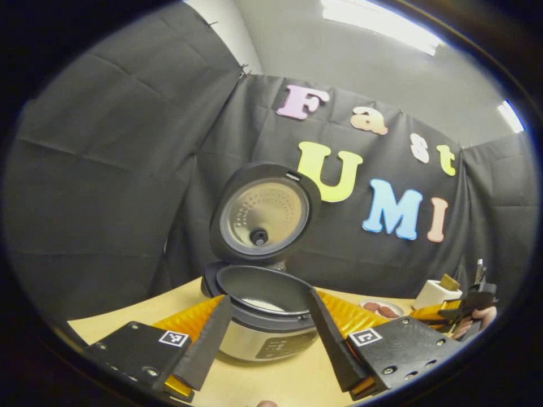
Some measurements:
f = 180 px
Does the photo show a rice cooker?
Yep.
Give the depth of the spot at pixel (x=223, y=219) relative to the camera. Answer in cm. Answer in a sentence.
The estimated depth of the spot at pixel (x=223, y=219) from the camera is 36 cm.
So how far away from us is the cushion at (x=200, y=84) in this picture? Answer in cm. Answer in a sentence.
There isn't a cushion in this view.
closer to camera: the spot at pixel (x=255, y=185) or the spot at pixel (x=382, y=139)? Answer in a sentence.
Of the spot at pixel (x=255, y=185) and the spot at pixel (x=382, y=139), the shallower in depth is the spot at pixel (x=255, y=185).
